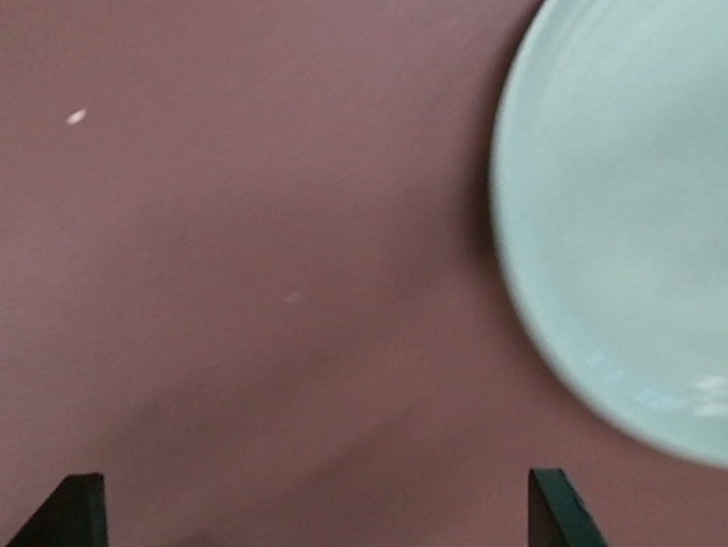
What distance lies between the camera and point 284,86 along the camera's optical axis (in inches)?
9.60

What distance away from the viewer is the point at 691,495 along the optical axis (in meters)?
0.276

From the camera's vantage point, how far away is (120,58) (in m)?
0.242

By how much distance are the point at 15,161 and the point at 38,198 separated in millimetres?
15

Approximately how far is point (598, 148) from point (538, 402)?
0.309ft

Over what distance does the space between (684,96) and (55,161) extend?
8.59 inches

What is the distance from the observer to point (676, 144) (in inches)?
9.65

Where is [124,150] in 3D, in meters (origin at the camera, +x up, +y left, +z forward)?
(0.043, 0.083, 0.248)

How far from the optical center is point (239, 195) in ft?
0.826

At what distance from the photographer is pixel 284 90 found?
0.244 meters

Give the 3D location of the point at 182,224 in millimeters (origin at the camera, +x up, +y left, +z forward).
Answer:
(17, 64, 254)

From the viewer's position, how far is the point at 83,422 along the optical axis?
26.9 cm

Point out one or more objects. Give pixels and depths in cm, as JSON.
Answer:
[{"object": "plate", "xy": [603, 105], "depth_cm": 24.1}]

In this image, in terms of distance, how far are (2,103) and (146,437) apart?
130 millimetres

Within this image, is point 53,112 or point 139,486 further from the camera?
point 139,486

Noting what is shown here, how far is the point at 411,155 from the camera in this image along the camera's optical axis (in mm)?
249

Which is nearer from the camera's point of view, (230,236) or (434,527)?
(230,236)
